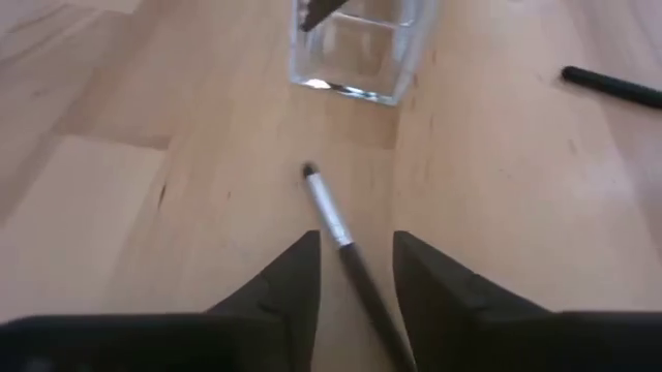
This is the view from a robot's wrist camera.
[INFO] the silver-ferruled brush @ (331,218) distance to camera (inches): 5
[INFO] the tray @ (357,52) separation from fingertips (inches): 4
